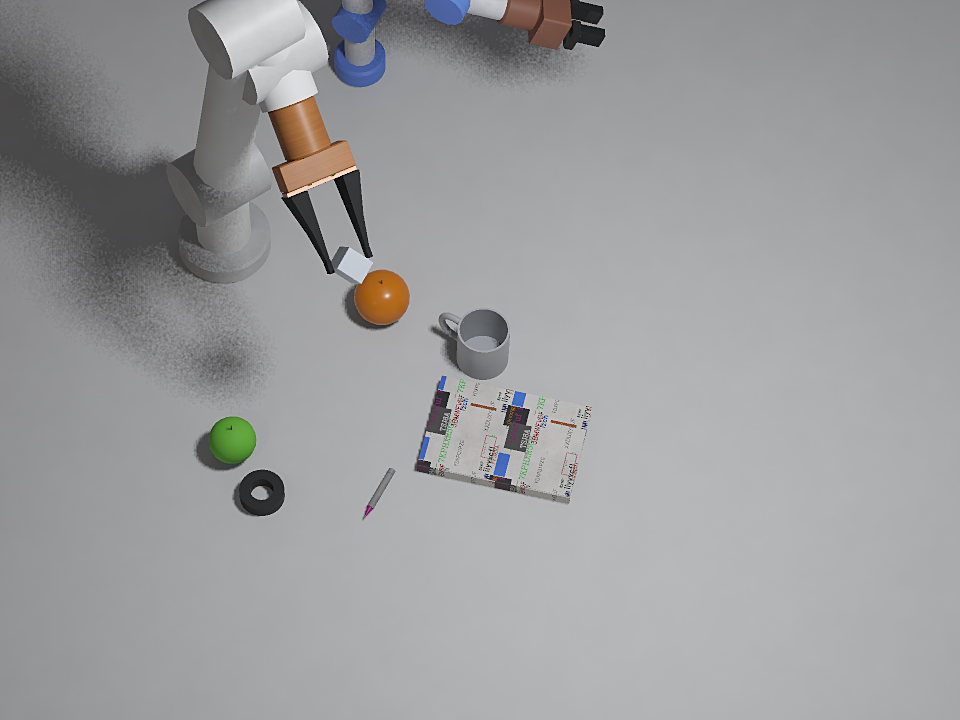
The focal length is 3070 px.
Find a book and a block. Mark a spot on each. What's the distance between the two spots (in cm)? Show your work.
Book: pixel (504, 439), depth ≈ 423.4 cm
Block: pixel (351, 265), depth ≈ 395.1 cm
Difference across the image ≈ 30.5 cm
Depth difference = 423.4 - 395.1 = 28.3 cm
Distance = sqrt(difference across the image^2 + depth difference^2) = sqrt(30.5^2 + 28.3^2) = 41.6 cm
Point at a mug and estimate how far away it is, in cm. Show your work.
Position in the image: (480, 341)
Edge pixels: (472, 310), (481, 379)
Span in the image = sqrt((481 - 472)^2 + (379 - 310)^2) = 70 px
True span ≈ 9.8 cm
Distance from the camera = focal length * true span / span in the image = 3070 * 9.8 / 70 = 429.8 cm
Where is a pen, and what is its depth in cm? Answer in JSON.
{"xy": [379, 491], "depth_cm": 419.8}
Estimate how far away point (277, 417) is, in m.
4.26
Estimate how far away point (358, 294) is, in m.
4.31
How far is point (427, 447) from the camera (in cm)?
422.5
